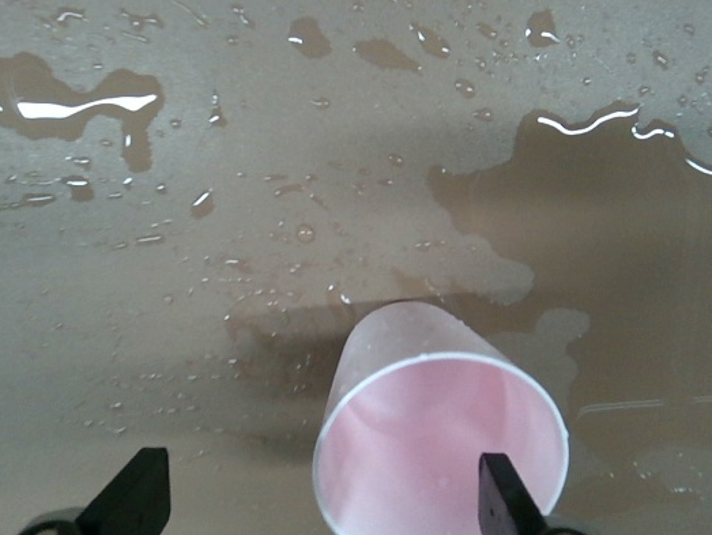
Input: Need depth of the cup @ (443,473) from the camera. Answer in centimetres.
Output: Approximately 20.6 cm
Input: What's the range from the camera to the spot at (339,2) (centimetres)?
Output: Approximately 20.2 cm
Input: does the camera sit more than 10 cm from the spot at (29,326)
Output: Yes
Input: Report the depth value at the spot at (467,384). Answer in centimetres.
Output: Approximately 22.7 cm
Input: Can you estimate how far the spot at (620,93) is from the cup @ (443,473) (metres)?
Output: Approximately 0.168 m
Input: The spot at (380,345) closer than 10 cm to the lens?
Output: No
